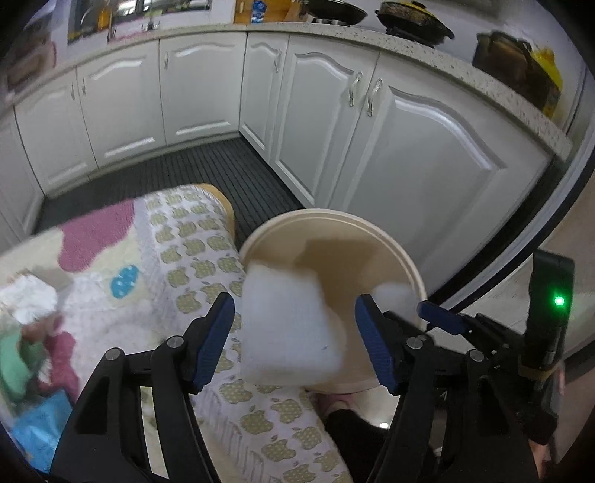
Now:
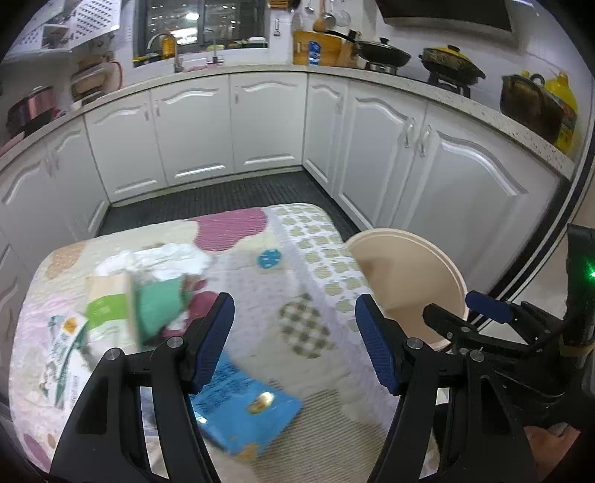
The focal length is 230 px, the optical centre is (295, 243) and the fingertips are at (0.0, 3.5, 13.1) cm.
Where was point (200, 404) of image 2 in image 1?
out of view
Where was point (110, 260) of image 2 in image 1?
out of view
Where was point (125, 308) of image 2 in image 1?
out of view
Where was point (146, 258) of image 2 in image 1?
[6, 297]
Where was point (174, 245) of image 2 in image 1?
[24, 278]
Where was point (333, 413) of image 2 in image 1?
out of view
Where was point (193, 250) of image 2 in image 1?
[41, 282]
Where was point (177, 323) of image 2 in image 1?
[44, 374]
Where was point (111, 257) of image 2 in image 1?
out of view
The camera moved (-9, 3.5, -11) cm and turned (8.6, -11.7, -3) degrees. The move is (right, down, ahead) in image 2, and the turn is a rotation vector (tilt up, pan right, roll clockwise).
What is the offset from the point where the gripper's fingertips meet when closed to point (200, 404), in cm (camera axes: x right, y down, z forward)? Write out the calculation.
Same point in image 1: out of view, so can't triangulate
Depth by eye ≈ 14.2 cm
Right of the camera ≈ -7.8 cm
Down from the camera ≈ 13.3 cm
From the fingertips = (right, down, depth) − fingertips = (-7.8, 13.3, 14.2) − (0.0, 3.5, 13.1) = (-7.8, 9.8, 1.1) cm
Would closing now pinch that exact spot? no
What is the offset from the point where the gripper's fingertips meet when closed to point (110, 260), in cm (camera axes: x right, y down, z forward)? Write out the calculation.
Same point in image 1: out of view, so can't triangulate
Depth by eye ≈ 21.6 cm
Right of the camera ≈ -22.8 cm
Down from the camera ≈ 2.2 cm
From the fingertips = (right, down, depth) − fingertips = (-22.8, 2.2, 21.6) − (0.0, 3.5, 13.1) = (-22.8, -1.3, 8.5) cm
Would closing now pinch that exact spot? no
